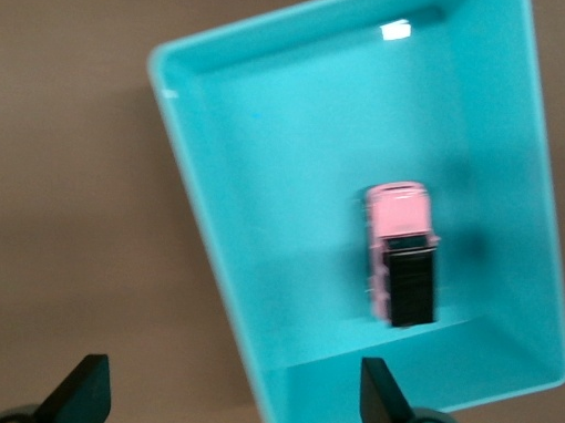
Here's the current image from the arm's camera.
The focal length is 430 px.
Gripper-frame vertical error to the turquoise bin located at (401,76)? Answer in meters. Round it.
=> up 0.15
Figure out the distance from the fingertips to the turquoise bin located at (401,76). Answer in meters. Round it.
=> 0.30
